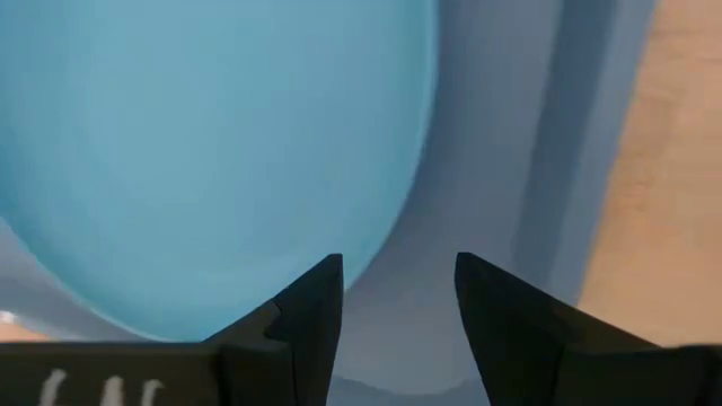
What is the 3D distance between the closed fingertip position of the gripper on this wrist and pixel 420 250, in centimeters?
5.6

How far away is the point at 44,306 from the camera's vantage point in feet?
0.801

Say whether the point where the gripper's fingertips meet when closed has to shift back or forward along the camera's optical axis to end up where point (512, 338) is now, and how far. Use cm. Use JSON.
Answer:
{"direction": "back", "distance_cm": 3.7}

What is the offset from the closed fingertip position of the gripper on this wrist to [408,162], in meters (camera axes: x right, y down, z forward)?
(0.007, -0.034, 0.030)

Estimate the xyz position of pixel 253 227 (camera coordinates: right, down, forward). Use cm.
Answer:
(-5.4, 1.1, 18.0)

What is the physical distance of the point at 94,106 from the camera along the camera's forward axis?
0.645 feet

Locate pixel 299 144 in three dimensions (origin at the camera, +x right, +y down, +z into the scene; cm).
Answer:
(-2.8, -2.7, 16.2)

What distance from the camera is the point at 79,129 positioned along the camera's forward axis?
0.203 m

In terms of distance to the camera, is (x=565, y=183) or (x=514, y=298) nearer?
(x=514, y=298)

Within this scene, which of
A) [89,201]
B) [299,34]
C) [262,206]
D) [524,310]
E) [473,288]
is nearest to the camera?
[524,310]

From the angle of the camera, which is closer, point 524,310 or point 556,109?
point 524,310

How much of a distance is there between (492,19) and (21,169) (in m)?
0.254

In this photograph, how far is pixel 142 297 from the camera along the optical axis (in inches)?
7.65

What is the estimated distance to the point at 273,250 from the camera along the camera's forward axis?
0.178m

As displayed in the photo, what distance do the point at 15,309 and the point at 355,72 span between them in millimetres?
281

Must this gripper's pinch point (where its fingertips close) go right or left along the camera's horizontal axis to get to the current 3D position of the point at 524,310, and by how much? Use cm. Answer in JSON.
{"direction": "right", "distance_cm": 2.0}

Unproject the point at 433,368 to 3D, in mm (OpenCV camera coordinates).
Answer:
(35, 79, 176)

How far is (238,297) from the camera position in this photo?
0.608 ft

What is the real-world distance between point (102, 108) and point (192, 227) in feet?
0.267

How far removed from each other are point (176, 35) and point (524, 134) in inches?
6.32

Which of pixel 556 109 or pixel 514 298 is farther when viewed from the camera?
pixel 556 109

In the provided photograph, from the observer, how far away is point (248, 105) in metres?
0.166

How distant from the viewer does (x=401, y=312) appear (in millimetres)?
174

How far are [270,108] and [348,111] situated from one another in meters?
0.038

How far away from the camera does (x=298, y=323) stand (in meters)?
0.064

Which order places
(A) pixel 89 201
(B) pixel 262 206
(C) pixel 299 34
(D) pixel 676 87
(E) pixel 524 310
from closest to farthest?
(E) pixel 524 310, (D) pixel 676 87, (C) pixel 299 34, (B) pixel 262 206, (A) pixel 89 201

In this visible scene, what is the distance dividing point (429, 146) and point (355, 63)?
4.4cm
